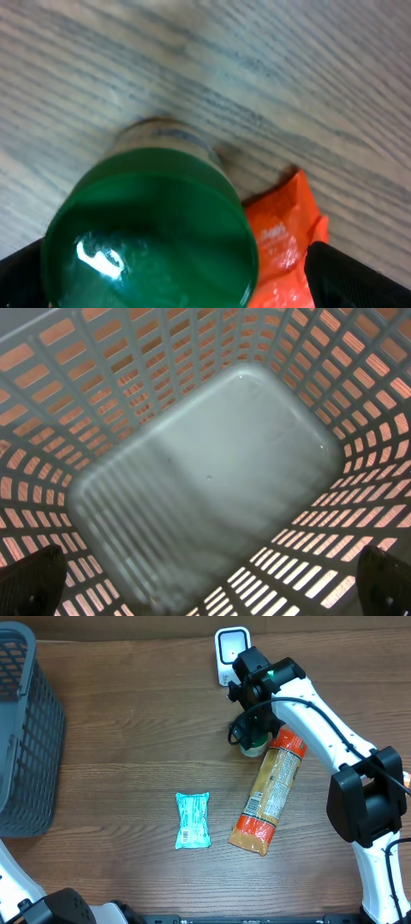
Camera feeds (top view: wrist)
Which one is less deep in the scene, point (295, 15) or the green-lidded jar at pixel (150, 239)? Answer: green-lidded jar at pixel (150, 239)
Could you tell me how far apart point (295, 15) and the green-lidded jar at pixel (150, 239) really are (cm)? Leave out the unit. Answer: 13.3
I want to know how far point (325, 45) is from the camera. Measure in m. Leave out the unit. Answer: 0.152
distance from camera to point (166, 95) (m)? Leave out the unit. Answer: 0.150
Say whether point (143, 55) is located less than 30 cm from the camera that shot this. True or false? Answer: true
